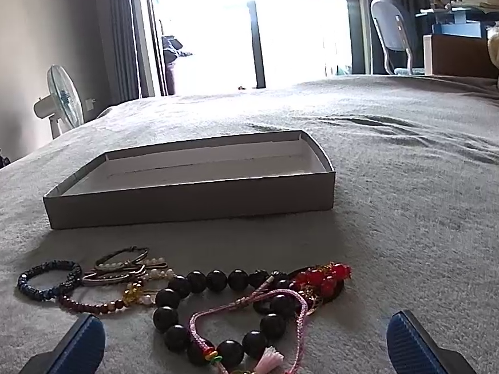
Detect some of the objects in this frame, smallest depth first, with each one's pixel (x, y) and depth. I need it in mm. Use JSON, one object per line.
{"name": "black bead bracelet", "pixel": [276, 312], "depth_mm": 199}
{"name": "dark blue bead bracelet", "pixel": [74, 279], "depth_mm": 240}
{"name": "gray open box", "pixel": [253, 174], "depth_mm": 432}
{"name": "white electric fan", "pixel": [63, 107], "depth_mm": 1743}

